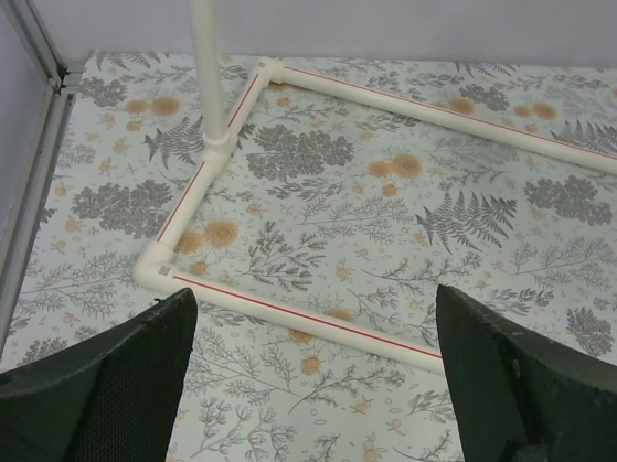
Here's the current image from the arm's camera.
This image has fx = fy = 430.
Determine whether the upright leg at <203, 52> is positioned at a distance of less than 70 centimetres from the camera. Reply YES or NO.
YES
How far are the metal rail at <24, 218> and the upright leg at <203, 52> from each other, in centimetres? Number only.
31.9
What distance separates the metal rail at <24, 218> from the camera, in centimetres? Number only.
55.5
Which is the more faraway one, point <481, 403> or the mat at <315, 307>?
mat at <315, 307>
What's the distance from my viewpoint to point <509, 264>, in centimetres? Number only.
54.5
